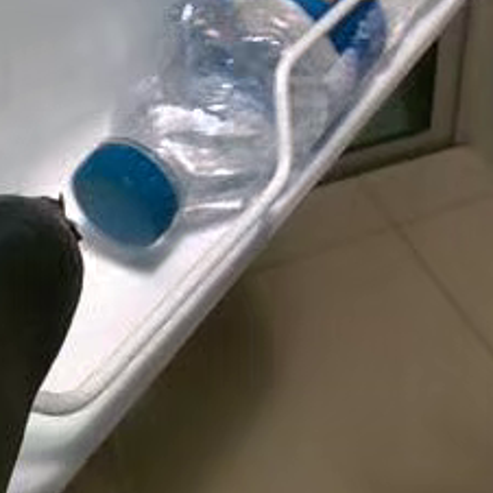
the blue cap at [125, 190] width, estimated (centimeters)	3.0
